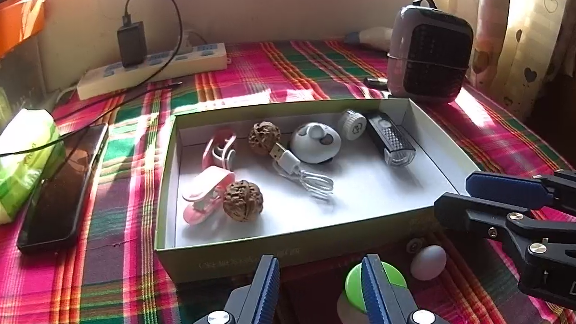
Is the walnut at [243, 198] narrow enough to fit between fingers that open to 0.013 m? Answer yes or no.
No.
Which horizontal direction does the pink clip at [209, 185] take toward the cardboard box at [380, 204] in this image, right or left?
right
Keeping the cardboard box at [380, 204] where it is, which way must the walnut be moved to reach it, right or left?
right
